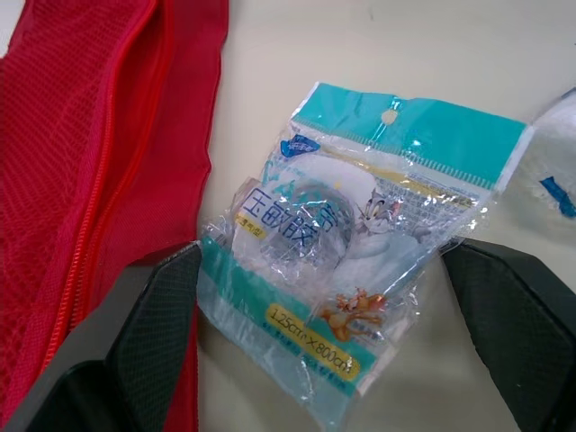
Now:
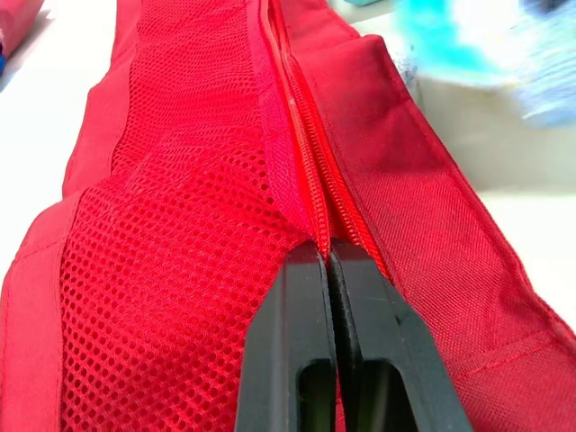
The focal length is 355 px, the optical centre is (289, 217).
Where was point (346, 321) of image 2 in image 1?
on the gripper
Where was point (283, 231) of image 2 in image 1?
out of view
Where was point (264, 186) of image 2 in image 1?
out of view
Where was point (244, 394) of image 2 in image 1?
on the gripper
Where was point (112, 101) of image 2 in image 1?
out of view
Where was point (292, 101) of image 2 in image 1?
out of view
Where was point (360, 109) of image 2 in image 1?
out of view
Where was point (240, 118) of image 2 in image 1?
out of view
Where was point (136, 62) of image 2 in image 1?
out of view
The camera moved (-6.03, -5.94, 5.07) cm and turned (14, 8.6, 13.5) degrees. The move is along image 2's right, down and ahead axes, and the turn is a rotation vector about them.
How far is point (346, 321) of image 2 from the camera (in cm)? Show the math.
In image 1: it moves with the camera, so can't triangulate
Depth ≈ 6.6 cm
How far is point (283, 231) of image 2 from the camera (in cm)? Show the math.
In image 1: out of view, so can't triangulate
Depth ≈ 10.6 cm
